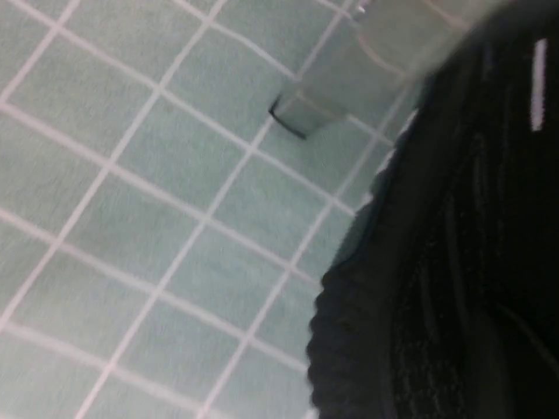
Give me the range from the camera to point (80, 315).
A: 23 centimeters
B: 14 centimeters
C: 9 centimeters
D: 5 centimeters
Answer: A
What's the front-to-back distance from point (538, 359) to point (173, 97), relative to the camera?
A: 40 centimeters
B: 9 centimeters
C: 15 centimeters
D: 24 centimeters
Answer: C
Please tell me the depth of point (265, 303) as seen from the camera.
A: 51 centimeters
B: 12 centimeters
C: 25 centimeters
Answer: C
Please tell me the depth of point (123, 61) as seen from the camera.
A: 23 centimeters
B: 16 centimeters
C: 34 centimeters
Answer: A
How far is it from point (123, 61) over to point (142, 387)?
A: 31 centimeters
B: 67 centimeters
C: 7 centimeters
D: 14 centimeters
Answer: D
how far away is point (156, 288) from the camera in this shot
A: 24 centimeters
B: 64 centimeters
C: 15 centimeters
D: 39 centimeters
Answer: A
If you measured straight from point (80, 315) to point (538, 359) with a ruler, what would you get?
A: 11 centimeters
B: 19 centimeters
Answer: B
